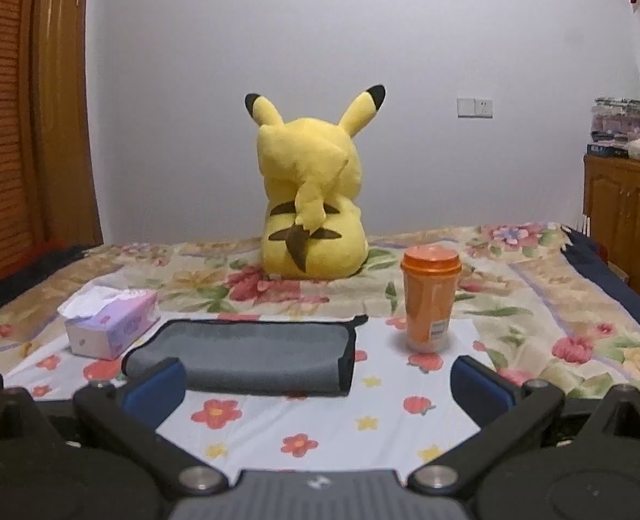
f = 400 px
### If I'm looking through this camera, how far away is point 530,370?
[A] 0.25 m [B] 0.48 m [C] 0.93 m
[B] 0.48 m

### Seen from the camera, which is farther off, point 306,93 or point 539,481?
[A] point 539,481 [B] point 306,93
[B] point 306,93

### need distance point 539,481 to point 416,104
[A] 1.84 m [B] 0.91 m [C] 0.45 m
[A] 1.84 m

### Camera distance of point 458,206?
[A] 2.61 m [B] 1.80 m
[B] 1.80 m

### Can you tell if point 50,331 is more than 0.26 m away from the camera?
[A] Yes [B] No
[A] Yes

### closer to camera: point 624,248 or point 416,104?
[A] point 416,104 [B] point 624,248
[B] point 624,248

